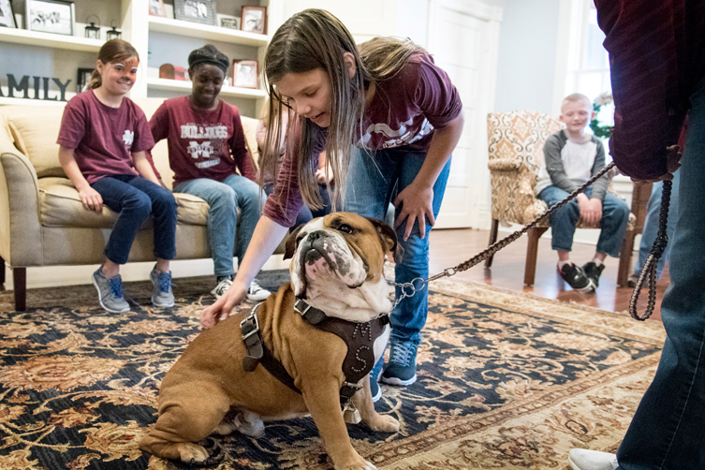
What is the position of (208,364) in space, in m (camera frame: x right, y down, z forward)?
(-0.32, 0.29, 1.26)

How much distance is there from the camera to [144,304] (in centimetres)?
268

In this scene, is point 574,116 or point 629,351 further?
point 574,116

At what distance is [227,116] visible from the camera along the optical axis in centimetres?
322

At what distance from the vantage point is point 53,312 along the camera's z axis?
2.44 m

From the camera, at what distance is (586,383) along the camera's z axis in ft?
6.15

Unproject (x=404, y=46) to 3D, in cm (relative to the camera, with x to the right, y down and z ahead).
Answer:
(13, -46, 139)

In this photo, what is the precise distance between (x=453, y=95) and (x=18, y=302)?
2060 mm

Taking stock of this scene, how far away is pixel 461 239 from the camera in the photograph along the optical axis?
5.76 meters

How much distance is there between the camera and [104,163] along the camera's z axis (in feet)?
8.99

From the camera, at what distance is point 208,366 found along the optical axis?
1.26 metres

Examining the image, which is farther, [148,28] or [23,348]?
[148,28]

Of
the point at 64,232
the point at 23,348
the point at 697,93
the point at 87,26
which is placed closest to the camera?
the point at 697,93

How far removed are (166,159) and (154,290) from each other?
1.00 metres

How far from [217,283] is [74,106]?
1086 mm

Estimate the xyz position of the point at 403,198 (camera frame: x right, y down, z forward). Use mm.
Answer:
(145, -101, 1605)

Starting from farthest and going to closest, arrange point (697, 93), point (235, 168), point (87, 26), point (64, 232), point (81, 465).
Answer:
point (87, 26) > point (235, 168) > point (64, 232) > point (81, 465) > point (697, 93)

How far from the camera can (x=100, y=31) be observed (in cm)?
440

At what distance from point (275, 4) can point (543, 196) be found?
2816 mm

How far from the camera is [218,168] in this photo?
3.20 metres

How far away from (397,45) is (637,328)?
6.32 ft

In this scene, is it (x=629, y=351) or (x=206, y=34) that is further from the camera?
(x=206, y=34)

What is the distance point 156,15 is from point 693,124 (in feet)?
14.8
